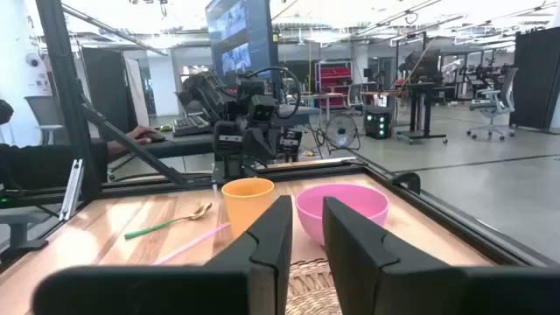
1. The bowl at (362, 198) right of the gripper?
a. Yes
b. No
a
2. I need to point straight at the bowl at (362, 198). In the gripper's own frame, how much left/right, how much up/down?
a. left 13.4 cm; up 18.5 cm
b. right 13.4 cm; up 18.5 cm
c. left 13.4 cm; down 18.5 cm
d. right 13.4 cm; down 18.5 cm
d
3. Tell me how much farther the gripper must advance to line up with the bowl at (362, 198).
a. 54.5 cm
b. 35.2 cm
b
